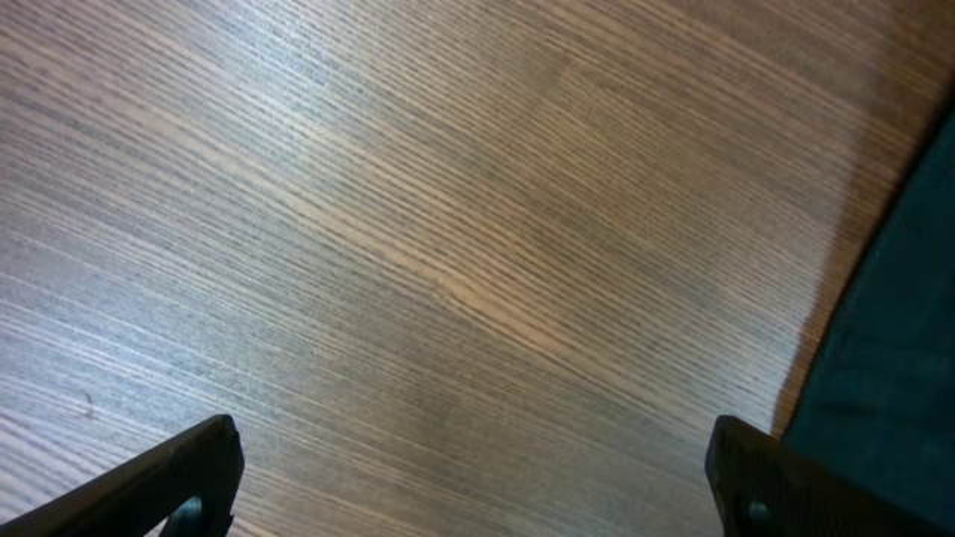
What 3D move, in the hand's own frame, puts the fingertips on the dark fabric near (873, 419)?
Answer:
right: 170mm, down: 75mm and forward: 85mm
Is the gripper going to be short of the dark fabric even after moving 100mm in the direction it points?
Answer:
no
